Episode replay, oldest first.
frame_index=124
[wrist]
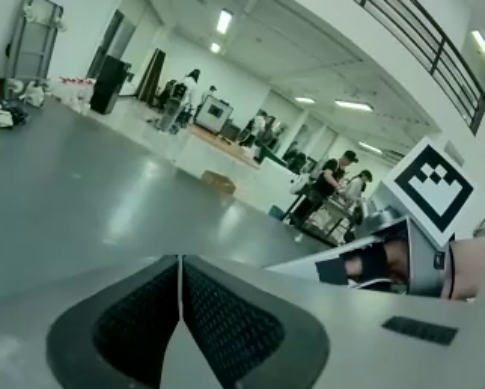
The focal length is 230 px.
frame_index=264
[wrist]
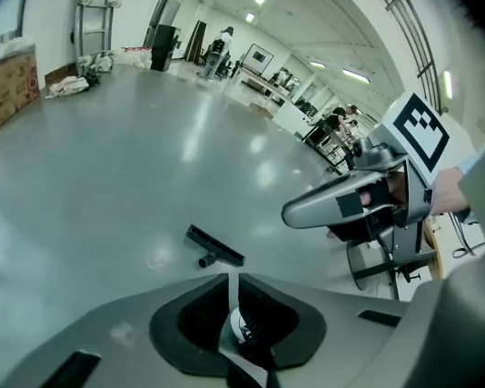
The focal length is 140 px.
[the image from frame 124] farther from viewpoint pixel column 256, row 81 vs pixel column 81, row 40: pixel column 256, row 81
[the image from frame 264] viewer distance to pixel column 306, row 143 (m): 2.83
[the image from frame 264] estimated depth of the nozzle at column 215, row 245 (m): 0.48
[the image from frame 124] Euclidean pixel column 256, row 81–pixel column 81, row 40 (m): 4.76
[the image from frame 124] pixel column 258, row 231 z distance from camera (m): 2.41
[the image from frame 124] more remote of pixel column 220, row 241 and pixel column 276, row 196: pixel column 276, row 196
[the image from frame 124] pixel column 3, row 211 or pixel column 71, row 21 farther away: pixel column 71, row 21
